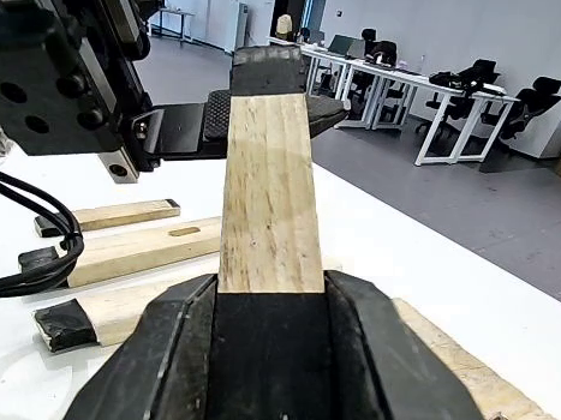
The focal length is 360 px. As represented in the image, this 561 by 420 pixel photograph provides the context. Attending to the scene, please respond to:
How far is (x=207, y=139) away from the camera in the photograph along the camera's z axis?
6.12 inches

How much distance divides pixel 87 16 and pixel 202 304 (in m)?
0.108

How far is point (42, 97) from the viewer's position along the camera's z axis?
10.5cm

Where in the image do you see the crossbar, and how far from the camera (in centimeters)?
(269,190), 11.4 centimeters

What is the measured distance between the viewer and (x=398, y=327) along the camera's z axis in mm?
64

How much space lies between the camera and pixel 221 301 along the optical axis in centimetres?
8.9

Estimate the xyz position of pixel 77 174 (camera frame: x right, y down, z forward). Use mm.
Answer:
(-245, -42, 447)

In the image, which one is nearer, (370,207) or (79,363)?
(79,363)

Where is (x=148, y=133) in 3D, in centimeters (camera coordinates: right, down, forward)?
(-5.5, -3.1, 15.8)

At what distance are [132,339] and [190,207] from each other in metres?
0.373

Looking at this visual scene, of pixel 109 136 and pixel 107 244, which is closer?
pixel 109 136

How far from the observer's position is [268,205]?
110mm

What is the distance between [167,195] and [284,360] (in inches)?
15.52

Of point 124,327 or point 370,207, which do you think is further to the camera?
point 370,207

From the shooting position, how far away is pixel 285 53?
15.5 centimetres

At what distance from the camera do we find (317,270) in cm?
9.5

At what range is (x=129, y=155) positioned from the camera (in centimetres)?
14.9

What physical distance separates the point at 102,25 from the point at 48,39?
0.145 ft
